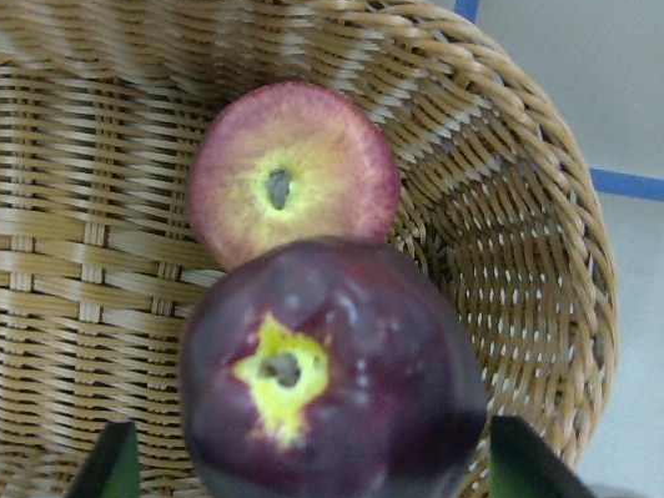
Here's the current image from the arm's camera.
What planar move lines the claw up with the apple seen at (332, 388), no forward motion? (in inches) Number only. Use signs: + is right and down.
0.2, -0.7
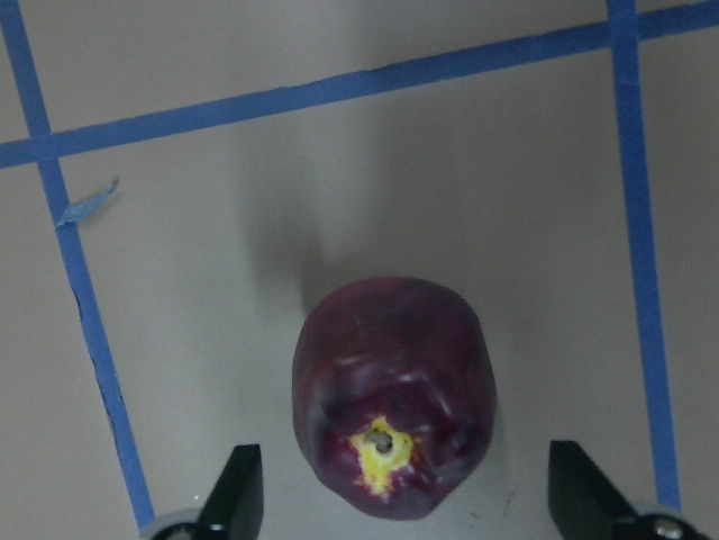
What planar move lines the claw up with the apple seen at (396, 394), no forward motion? (in inches) Number only. Count right and down as positive.
-0.1, -0.9
